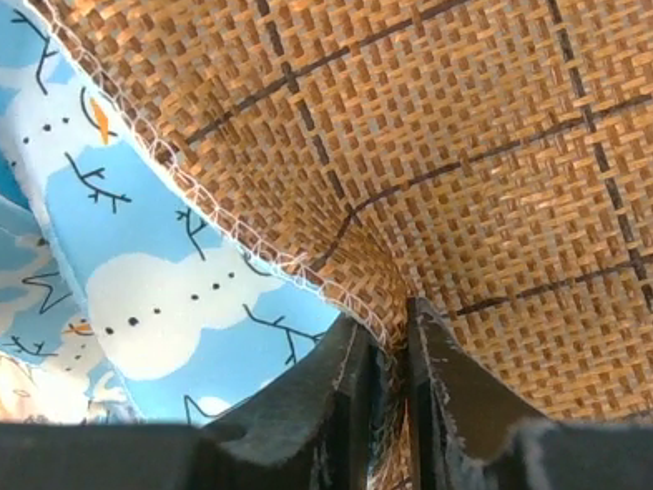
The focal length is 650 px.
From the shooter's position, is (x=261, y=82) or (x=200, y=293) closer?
(x=261, y=82)

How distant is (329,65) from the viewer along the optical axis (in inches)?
4.87

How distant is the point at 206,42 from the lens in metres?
0.119

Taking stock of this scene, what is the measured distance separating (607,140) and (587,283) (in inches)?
1.15

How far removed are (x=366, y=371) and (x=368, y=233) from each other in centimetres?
3.1

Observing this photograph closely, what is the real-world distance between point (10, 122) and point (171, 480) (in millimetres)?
161

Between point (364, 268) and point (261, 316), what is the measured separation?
6.6 cm

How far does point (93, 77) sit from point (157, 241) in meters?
0.072

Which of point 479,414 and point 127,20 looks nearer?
point 479,414

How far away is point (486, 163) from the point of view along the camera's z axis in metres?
0.127

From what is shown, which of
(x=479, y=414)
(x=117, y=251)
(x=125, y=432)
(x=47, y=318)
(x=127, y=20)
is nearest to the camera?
(x=125, y=432)

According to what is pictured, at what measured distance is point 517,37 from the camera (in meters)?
0.122

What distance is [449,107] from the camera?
0.125 metres

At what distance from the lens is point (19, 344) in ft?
0.769

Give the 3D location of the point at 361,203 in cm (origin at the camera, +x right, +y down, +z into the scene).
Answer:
(0.7, -0.8, 12.9)

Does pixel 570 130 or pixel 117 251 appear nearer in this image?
pixel 570 130

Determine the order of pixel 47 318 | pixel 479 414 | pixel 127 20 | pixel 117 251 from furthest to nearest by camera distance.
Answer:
pixel 47 318 > pixel 117 251 > pixel 127 20 > pixel 479 414

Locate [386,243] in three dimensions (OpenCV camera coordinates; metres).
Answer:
(0.012, 0.000, 0.131)

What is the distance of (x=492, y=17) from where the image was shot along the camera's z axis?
12.2cm

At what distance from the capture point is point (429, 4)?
0.399 ft

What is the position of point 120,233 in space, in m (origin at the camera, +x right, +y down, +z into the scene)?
(-0.054, -0.003, 0.178)

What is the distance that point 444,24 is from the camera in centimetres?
12.2
